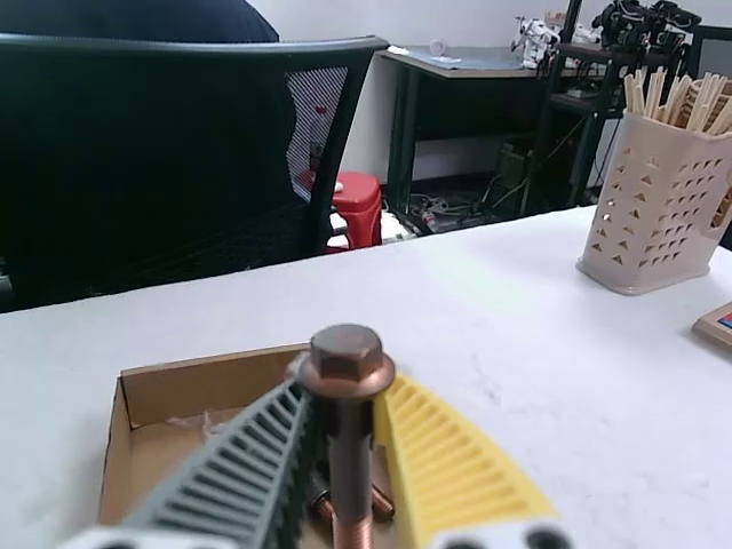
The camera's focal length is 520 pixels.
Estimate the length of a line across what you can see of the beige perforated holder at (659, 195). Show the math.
Real size ≈ 12.8 cm
Opposite edges: (601, 190), (724, 228)
Apparent size = sqrt((724 - 601)^2 + (228 - 190)^2) = 129 px
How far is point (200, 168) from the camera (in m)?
0.654
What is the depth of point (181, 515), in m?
0.083
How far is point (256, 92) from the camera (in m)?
0.619
